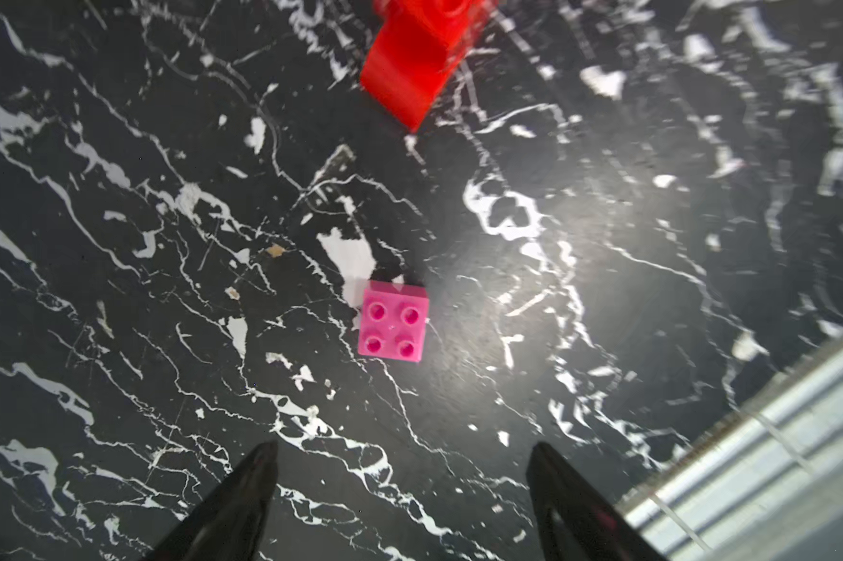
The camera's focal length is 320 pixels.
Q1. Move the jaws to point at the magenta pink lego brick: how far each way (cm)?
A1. 0.5 to the left and 0.4 up

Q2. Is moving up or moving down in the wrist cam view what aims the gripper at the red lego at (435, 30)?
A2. up

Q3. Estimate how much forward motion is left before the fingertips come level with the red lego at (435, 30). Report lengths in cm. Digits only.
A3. 5.3

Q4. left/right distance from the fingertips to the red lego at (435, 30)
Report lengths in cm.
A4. 0.9 to the right

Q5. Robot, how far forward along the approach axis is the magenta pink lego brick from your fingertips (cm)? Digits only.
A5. 7.0

